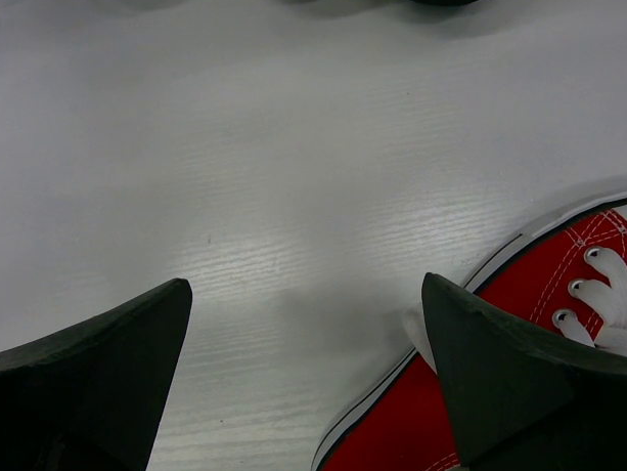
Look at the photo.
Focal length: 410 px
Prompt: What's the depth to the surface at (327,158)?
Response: Approximately 9.5 inches.

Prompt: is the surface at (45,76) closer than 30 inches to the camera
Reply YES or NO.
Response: YES

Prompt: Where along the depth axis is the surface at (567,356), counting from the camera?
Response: About 2.9 inches.

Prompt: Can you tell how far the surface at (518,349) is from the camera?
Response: About 3.1 inches.

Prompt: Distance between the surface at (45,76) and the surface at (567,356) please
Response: That's roughly 12.9 inches.

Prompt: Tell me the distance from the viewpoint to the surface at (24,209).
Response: 10.3 inches, roughly.

